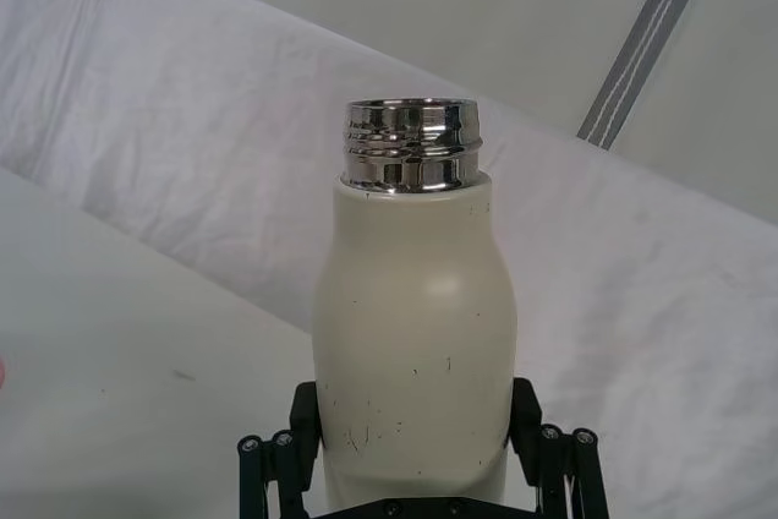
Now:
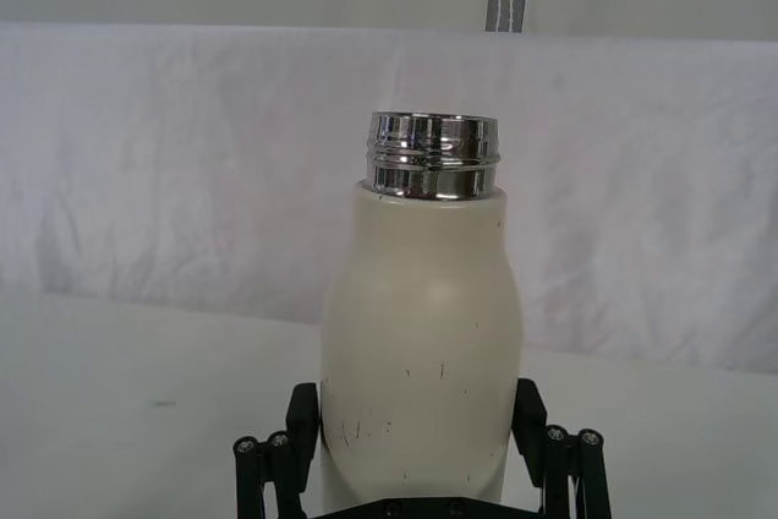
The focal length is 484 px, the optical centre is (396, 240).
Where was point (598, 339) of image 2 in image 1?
hidden
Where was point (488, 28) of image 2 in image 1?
[581, 134]
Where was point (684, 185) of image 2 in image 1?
[721, 352]
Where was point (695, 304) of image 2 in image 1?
[691, 465]
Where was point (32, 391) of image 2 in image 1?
[63, 313]
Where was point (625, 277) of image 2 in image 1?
[635, 414]
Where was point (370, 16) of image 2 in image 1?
[477, 78]
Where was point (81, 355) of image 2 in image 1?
[113, 293]
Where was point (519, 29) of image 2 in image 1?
[609, 145]
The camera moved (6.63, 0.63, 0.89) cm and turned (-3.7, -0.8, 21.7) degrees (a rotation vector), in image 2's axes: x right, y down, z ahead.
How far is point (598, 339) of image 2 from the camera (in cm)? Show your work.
Same point in image 1: hidden, so can't triangulate
Estimated depth ≈ 53.0 cm
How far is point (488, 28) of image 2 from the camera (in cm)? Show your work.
Same point in image 1: (581, 134)
Lens distortion: small
Without the rotation = (581, 134) rotated by (3.7, 0.8, -21.7) degrees = (533, 37)
Parallax in x = 533 - 488 = 45 px
Pixels from centre = 533 - 396 = 137 px
Depth = (focal length * move right - pixels from centre * move ahead) / parallax = (484 * 6.63 - 137 * 0.89) / 45 = (3208.92 - 121.93) / 45 = 3086.99 / 45 = 68.6 cm
